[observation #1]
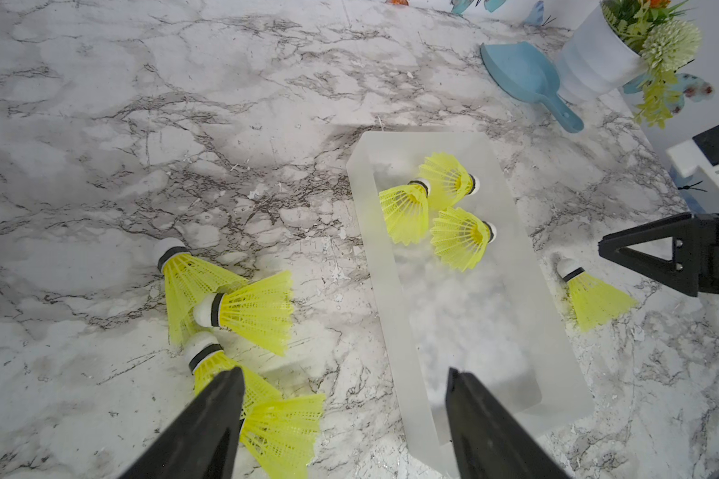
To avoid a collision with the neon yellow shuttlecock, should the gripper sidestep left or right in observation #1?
right
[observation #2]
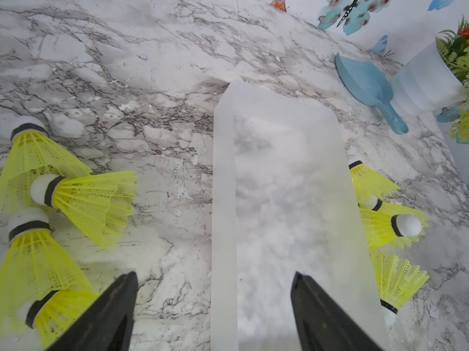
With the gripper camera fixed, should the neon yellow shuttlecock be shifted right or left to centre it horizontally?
right
